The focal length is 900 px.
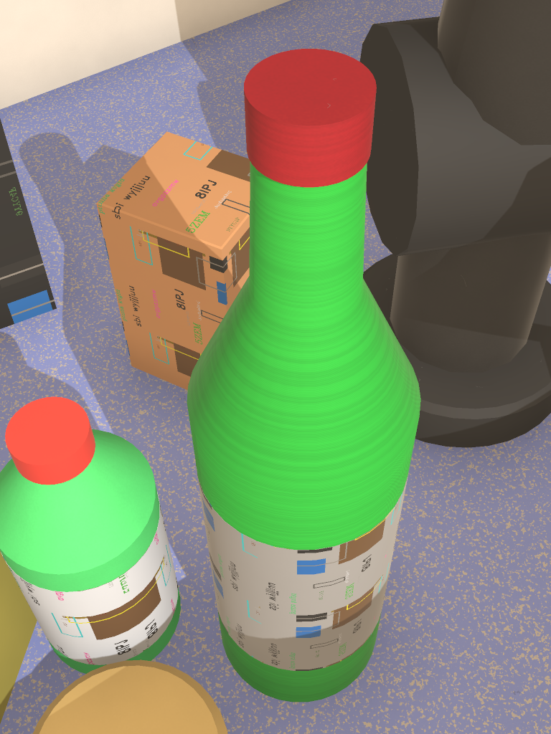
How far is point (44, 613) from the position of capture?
375 mm

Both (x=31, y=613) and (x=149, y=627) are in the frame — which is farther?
(x=31, y=613)

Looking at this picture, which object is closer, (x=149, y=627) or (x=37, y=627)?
(x=149, y=627)

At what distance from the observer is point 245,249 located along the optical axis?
444mm

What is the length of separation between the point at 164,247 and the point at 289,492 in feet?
0.668

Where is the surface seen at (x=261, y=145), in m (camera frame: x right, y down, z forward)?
(-0.003, -0.050, 0.204)

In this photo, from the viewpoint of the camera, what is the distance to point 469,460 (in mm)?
495

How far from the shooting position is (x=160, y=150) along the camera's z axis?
0.464m

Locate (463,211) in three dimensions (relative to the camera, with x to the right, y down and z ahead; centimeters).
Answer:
(7.9, -6.5, 37.6)

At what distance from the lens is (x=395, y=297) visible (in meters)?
0.495

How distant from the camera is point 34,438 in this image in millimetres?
320

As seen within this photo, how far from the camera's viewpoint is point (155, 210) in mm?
435

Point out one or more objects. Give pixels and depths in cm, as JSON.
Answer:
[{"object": "box", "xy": [176, 250], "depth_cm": 43.5}]

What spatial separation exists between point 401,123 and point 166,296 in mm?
158

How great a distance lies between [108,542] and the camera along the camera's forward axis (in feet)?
1.115

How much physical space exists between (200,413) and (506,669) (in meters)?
0.233

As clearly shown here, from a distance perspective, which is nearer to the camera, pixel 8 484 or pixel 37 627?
pixel 8 484

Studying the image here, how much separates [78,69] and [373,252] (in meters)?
0.306
